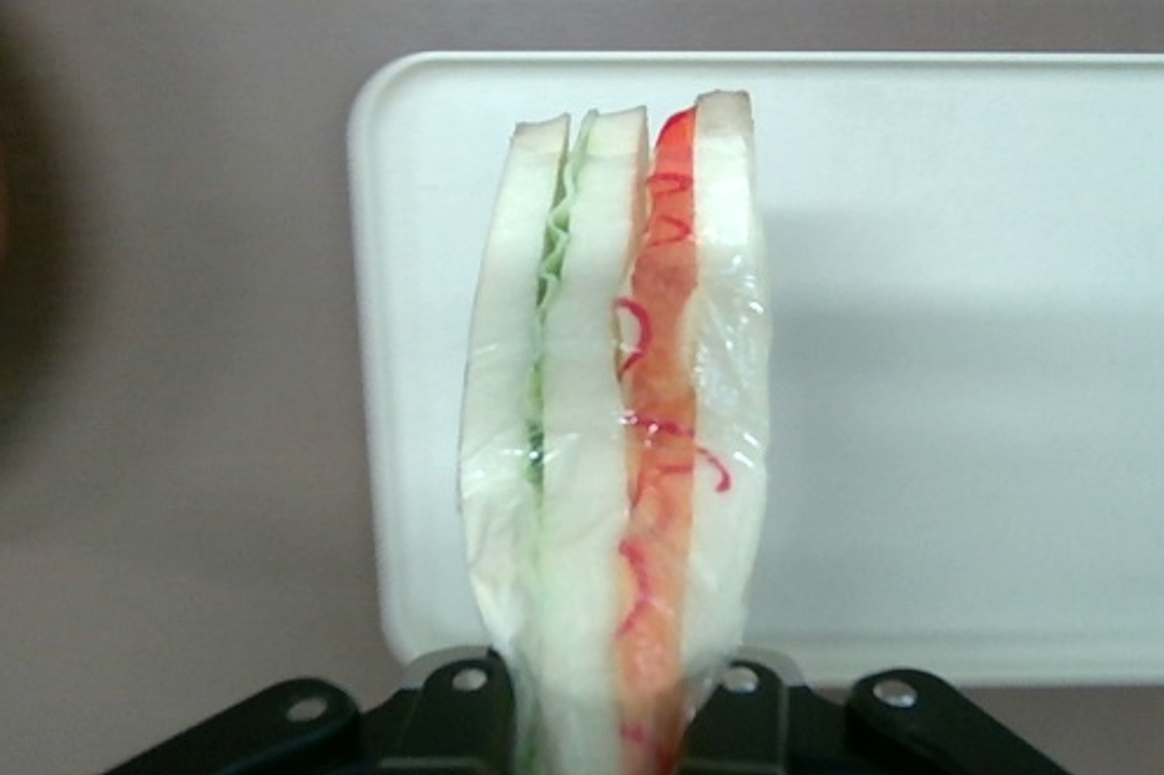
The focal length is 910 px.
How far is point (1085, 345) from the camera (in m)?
0.377
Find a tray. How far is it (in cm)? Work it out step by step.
Position in the image: (1041, 256)
Edge pixels: (839, 55), (839, 682)
Size in the image = 682 - 55 = 627 px
Actual size ≈ 27.1 cm
Depth = focal length * actual size / size in the image = 910 * 27.1 / 627 = 39.3 cm
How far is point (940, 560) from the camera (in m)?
0.395
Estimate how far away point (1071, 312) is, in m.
0.374
